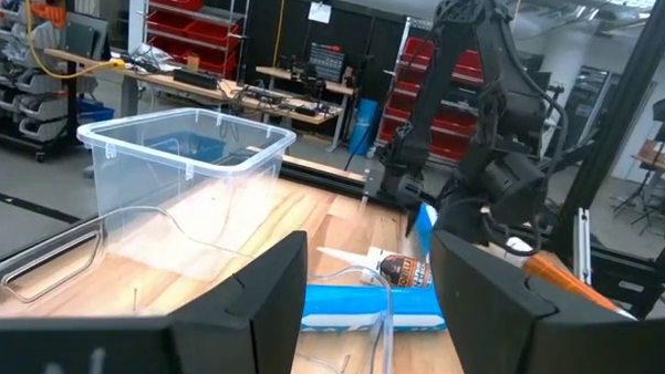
**Compared to point (530, 284), how much farther from the lens is point (50, 205) in m? Format: JSON**
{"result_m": 2.02}

**In this image, is the bin at (180, 162) over 0.2 m away from the camera? Format: JSON**
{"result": true}

**At what distance from the camera does point (273, 108) appear in m? Format: JSON**
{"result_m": 2.01}

